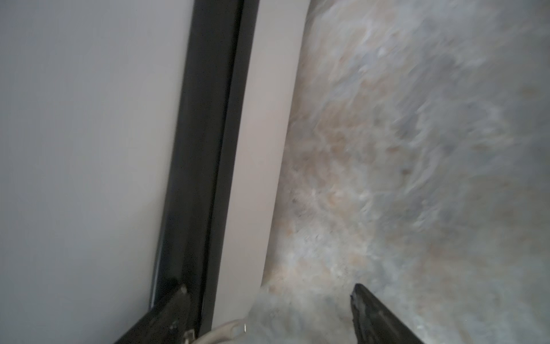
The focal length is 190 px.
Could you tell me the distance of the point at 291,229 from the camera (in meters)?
0.189

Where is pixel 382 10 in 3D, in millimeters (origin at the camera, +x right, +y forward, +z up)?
(93, 153, 129)

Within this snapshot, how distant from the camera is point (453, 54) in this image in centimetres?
13.1

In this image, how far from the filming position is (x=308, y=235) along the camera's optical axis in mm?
180

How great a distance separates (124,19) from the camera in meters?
0.063

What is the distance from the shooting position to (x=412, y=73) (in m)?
0.142

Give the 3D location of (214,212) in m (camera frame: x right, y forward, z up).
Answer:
(-0.027, 0.106, -0.014)

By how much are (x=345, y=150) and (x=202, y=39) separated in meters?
0.130

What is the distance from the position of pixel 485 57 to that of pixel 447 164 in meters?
0.065

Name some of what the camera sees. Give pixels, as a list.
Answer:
- black zipper band [205, 149]

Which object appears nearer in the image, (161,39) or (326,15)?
(161,39)

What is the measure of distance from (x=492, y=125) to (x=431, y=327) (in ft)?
0.426

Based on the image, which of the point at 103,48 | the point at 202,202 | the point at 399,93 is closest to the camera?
the point at 103,48

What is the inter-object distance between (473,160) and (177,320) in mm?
188

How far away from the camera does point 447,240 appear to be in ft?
0.424

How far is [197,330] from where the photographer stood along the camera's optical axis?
0.102m

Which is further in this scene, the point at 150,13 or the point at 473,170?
the point at 473,170

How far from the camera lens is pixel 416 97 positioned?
141 mm
